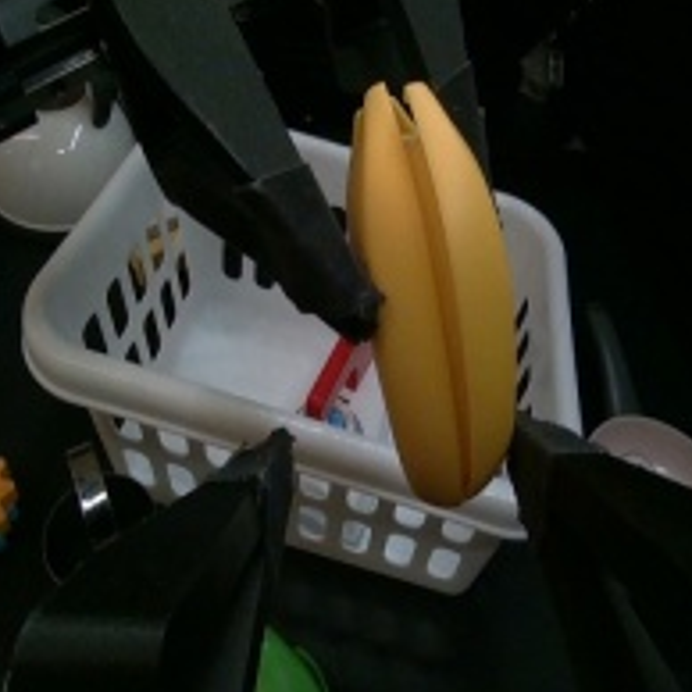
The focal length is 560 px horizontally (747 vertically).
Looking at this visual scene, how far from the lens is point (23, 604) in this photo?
31.8cm

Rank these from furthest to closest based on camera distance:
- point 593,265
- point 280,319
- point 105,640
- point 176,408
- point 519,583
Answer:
1. point 593,265
2. point 280,319
3. point 519,583
4. point 176,408
5. point 105,640

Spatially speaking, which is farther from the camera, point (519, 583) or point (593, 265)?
point (593, 265)

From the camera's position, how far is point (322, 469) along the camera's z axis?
27.3 centimetres

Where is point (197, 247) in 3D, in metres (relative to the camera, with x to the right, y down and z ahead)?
(-0.118, -0.059, 0.458)

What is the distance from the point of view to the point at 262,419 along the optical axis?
0.892 feet

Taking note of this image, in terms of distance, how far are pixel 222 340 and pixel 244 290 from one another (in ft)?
0.14

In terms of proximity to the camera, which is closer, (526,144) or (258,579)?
(258,579)

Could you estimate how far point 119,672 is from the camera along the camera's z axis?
2.77 inches

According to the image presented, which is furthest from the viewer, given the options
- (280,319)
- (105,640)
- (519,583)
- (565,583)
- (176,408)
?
(280,319)

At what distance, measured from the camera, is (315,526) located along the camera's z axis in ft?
1.11

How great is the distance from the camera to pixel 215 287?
0.48m

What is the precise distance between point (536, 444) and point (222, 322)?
378 millimetres

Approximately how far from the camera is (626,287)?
0.60 metres

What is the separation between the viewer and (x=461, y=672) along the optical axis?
32.8 cm

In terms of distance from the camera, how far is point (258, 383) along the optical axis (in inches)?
17.16

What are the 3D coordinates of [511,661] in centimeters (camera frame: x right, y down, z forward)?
(10.3, 14.7, 33.6)

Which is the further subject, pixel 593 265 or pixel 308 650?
pixel 593 265

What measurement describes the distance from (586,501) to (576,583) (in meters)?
0.02

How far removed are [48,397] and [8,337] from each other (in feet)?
0.20

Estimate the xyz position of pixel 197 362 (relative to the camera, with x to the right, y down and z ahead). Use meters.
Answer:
(-0.114, 0.010, 0.441)

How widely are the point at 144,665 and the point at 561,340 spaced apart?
0.30 m

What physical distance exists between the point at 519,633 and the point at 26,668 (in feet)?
1.09
